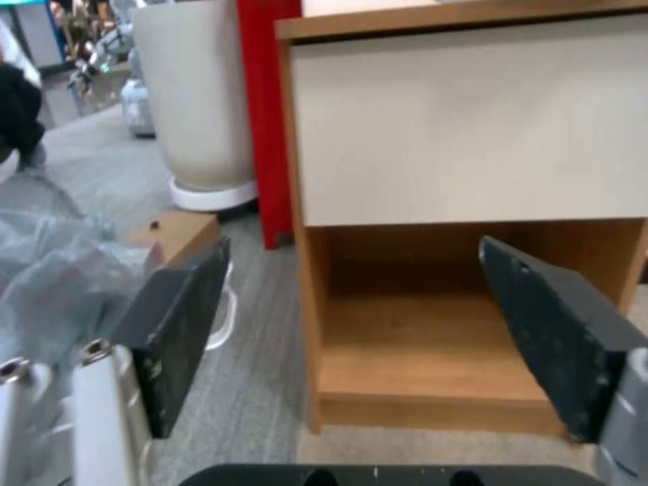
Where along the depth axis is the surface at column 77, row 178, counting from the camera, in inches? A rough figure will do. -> 61 in
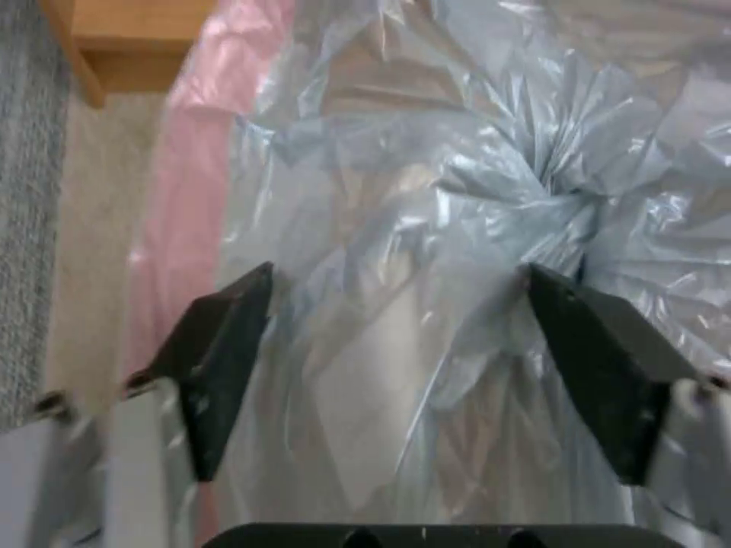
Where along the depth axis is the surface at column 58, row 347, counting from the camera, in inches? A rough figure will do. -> 13 in
